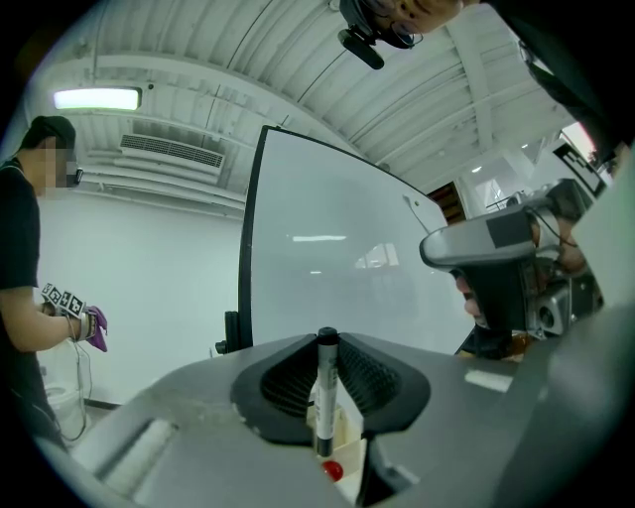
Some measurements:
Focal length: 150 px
Q1. Nearer to camera: the spot at (x=228, y=231), or the spot at (x=264, y=333)?
A1. spot at (x=264, y=333)

Q2. Nearer to camera: the spot at (x=205, y=169), or the spot at (x=322, y=315)?
A2. spot at (x=322, y=315)

Q3. Nearer to camera: the spot at (x=394, y=233), or the spot at (x=354, y=273)?
A3. spot at (x=354, y=273)

Q4. What's the depth of the spot at (x=412, y=196) in this frame in millimeters?
A4. 681

